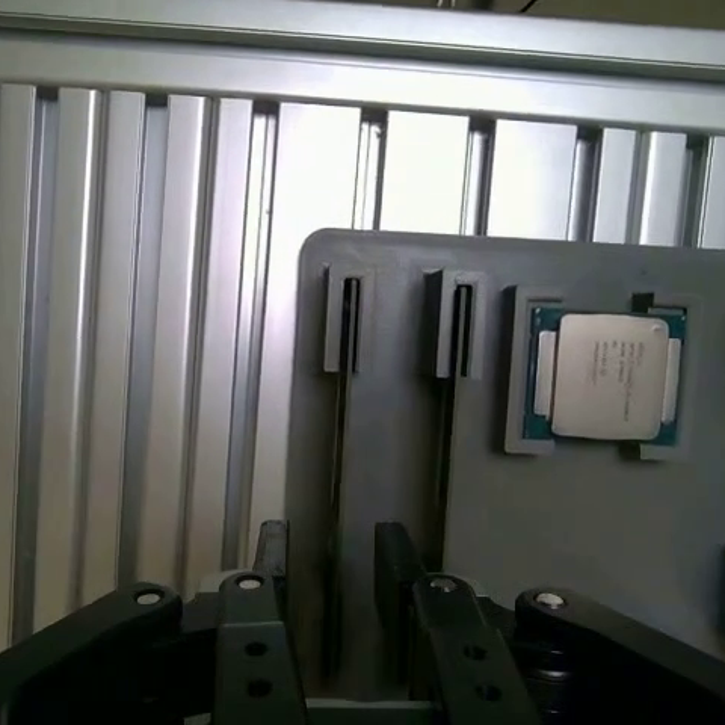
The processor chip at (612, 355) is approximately four centimetres in width.
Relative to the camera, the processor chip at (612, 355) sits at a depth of twenty centimetres.
